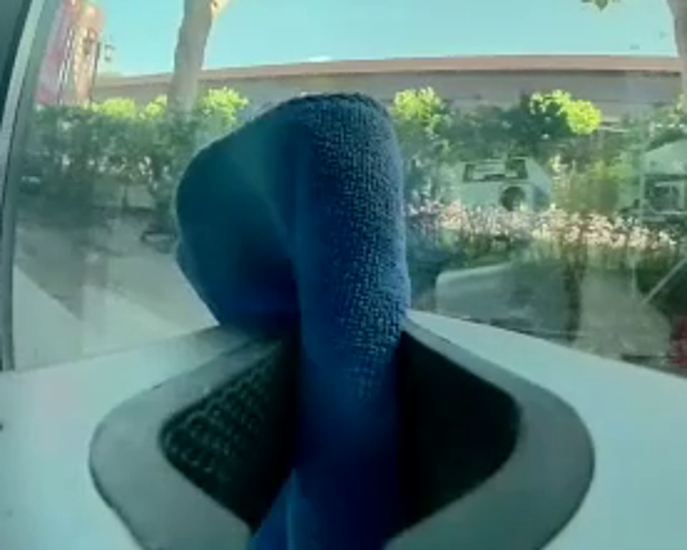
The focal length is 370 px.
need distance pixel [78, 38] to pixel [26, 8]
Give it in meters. About 0.074 m
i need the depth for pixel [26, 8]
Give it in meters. About 0.239 m
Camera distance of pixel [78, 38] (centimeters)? About 26.1 cm
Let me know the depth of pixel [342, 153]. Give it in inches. About 3.7 in
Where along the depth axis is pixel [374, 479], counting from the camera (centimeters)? About 10.4 cm
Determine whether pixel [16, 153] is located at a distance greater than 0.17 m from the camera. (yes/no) Yes
